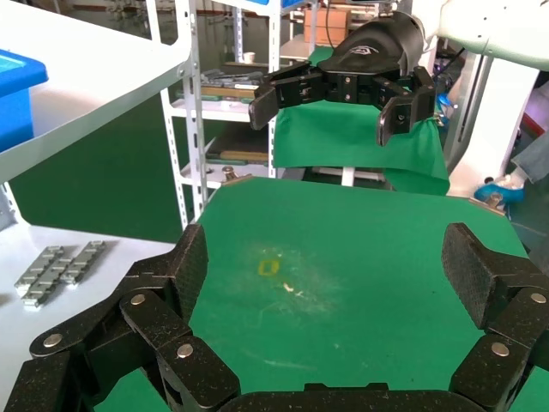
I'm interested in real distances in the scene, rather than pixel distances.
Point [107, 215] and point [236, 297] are 1.81 metres apart.
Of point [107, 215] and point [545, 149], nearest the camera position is point [545, 149].
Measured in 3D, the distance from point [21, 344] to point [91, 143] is 2.60 metres.
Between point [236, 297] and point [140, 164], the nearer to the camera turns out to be point [236, 297].
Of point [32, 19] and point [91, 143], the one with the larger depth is point [91, 143].
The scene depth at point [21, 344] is 0.61 metres.
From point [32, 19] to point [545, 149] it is 1.98 metres.
